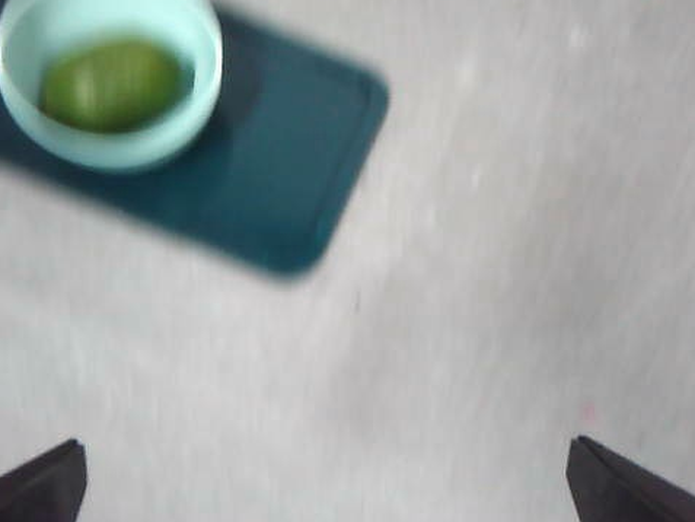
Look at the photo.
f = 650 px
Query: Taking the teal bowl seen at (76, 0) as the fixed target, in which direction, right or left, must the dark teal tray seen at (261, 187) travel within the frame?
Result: left
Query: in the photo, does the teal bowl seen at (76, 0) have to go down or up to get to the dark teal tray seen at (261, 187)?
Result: down
